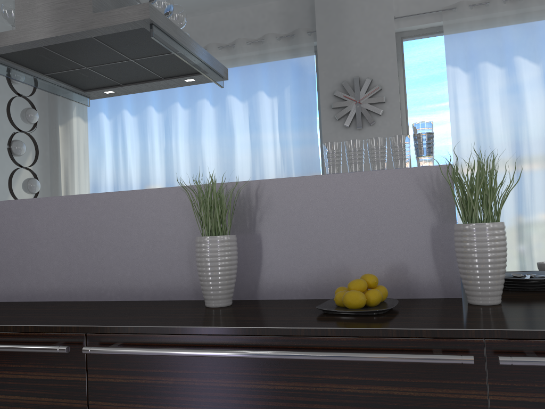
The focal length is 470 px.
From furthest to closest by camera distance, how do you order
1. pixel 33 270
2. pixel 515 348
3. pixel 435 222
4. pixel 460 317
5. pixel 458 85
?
pixel 458 85 → pixel 33 270 → pixel 435 222 → pixel 460 317 → pixel 515 348

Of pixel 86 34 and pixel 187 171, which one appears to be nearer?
pixel 86 34

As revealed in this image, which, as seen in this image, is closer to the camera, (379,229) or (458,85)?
(379,229)

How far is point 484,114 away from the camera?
170 inches

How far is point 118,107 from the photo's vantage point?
5379 millimetres

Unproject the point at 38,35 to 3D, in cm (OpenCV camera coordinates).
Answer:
(-107, -77, 216)

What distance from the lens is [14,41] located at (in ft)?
7.20

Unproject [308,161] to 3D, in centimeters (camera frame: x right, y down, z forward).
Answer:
(36, -43, 471)

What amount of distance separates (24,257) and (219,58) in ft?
11.5

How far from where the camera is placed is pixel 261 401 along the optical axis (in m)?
1.25

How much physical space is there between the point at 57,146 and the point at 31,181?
126cm

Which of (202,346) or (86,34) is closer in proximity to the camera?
(202,346)

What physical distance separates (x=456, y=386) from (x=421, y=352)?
11 centimetres

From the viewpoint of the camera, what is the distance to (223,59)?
5.05 m

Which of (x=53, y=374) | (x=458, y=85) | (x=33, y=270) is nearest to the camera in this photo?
(x=53, y=374)

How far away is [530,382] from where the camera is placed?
3.54ft

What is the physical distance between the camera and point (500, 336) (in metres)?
1.10

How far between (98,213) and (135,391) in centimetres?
85

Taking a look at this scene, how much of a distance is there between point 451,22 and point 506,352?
13.3 feet

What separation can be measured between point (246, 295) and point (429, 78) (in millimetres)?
3661

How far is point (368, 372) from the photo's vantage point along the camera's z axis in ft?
3.87

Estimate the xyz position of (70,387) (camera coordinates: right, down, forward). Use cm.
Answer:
(-61, 55, 142)

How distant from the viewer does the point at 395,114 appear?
4442 mm
